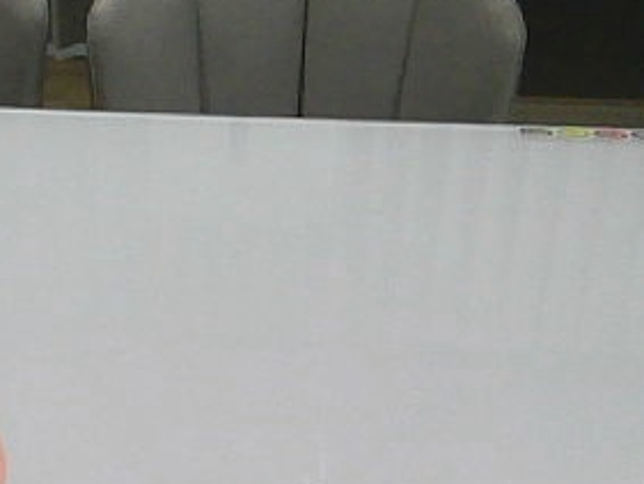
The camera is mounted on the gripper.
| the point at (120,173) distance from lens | 767 mm. |
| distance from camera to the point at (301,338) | 559 mm. |
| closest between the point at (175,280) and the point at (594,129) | The point at (175,280). |
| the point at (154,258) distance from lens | 640 mm. |
